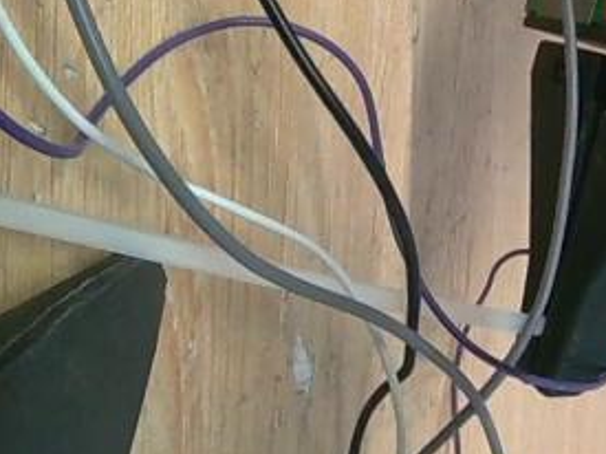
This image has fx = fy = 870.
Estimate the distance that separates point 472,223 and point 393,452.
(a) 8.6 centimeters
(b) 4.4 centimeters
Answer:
a
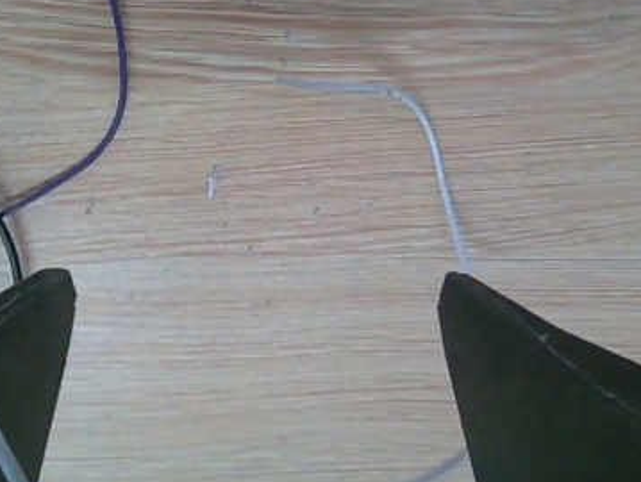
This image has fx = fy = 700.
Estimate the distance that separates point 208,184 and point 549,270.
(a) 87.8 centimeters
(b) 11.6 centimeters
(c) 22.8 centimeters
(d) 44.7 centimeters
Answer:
b
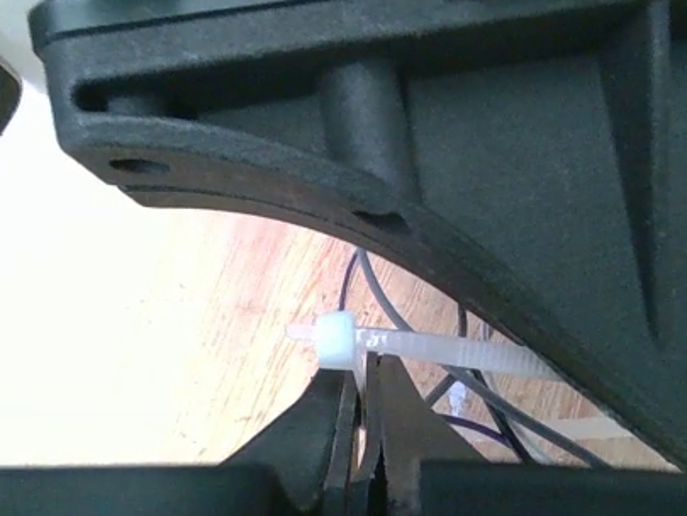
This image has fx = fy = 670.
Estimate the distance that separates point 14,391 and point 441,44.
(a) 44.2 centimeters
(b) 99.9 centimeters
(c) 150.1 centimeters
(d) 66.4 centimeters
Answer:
a
